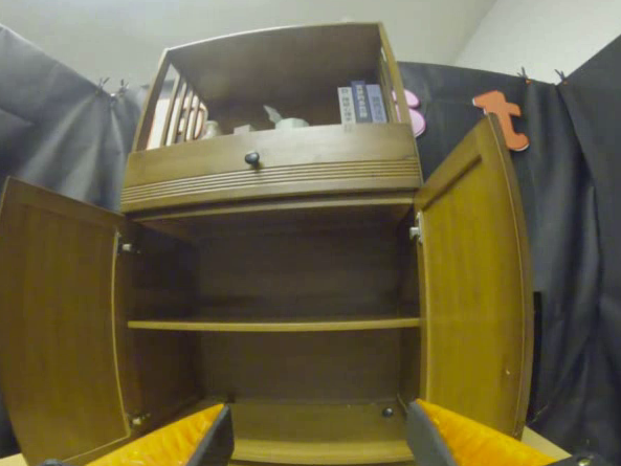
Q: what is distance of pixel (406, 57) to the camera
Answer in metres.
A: about 2.378 metres
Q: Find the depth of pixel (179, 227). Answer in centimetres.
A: about 72.2 centimetres
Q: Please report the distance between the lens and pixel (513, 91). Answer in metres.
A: about 1.100 metres
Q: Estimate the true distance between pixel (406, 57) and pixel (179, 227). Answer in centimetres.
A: about 259.3 centimetres
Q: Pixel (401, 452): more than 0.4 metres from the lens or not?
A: yes
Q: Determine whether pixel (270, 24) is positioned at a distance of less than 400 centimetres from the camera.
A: yes
